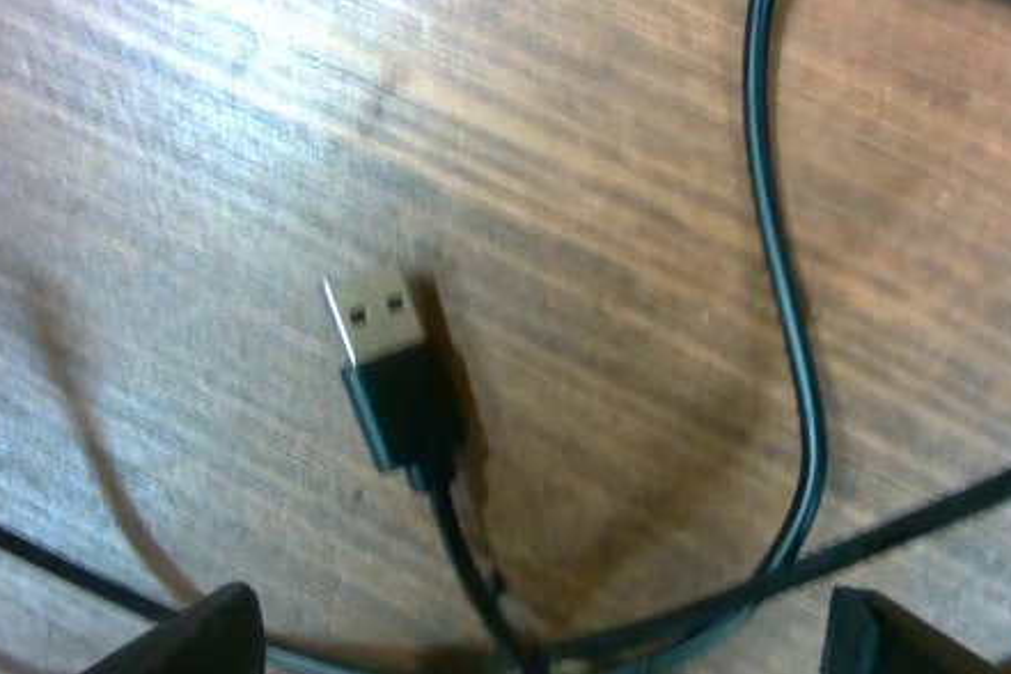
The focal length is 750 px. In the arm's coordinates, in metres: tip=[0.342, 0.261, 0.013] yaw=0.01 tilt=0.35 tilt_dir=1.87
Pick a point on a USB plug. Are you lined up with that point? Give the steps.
USB plug: at (402, 390)
Spot straight below the gripper: (569, 558)
Gap right in the picture ≈ -0.025 m
Gap up in the picture ≈ 0.027 m
Picture right, in the arm's axes = (cos(yaw), sin(yaw)) = (cos(0.01), sin(0.01)) = (1.000, 0.010)
Picture up, in the arm's axes = (-sin(yaw), cos(yaw)) = (-0.010, 1.000)
Move = gap right · picture right + gap up · picture up = -0.025 · (1.000, 0.010) + 0.027 · (-0.010, 1.000) = (-0.025, 0.027) m
Goal = tip + move = (0.342, 0.261) + (-0.025, 0.027) = (0.317, 0.288) m
Distance to move = √((-0.025)² + 0.027²) = 0.037 m
Lined up (within 0.02 m)? 0.037 ≥ 0.02, so no
